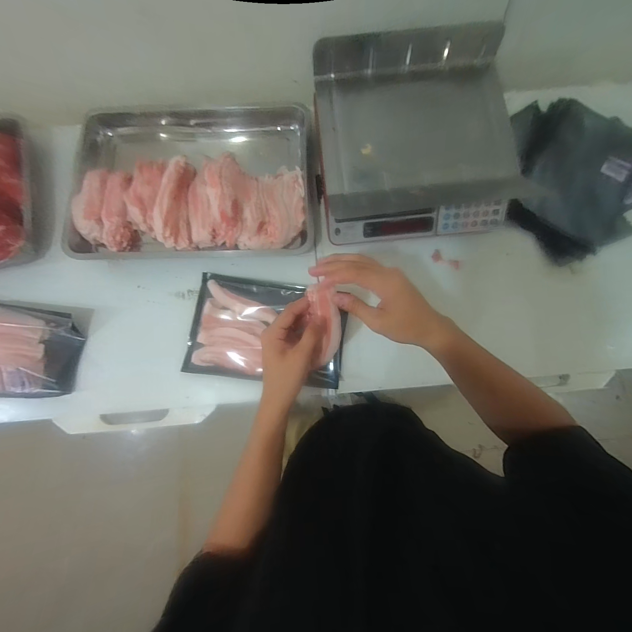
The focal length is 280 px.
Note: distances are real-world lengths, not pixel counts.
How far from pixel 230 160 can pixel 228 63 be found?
1.075ft

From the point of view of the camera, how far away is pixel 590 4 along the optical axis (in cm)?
68.0

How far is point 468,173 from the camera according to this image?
1.671ft

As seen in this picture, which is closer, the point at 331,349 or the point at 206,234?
the point at 331,349

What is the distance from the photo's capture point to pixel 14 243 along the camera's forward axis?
1.834ft

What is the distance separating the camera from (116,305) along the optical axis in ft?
1.880

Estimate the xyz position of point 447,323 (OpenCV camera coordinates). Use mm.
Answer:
(166, 10, 358)

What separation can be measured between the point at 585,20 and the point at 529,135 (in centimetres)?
37.6

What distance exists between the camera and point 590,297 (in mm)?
570

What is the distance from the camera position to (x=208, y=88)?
28.18 inches

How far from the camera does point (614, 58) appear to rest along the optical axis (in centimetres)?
69.6

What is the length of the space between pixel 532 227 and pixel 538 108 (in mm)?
299

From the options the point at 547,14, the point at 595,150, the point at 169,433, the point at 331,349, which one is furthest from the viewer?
the point at 169,433

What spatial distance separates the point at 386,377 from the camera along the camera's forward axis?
0.558 meters

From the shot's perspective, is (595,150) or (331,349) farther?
(595,150)

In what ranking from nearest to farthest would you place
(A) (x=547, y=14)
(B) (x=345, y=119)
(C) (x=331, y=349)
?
(C) (x=331, y=349), (B) (x=345, y=119), (A) (x=547, y=14)

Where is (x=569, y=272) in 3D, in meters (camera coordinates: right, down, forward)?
(0.518, -0.088, 0.578)

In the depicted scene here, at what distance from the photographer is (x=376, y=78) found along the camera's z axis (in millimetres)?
541

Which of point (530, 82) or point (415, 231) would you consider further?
point (530, 82)

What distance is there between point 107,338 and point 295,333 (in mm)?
421

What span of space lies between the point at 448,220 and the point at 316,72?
1.229 feet

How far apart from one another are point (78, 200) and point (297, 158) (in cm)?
45.1

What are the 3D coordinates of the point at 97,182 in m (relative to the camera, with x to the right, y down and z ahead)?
(-0.442, -0.270, 0.573)
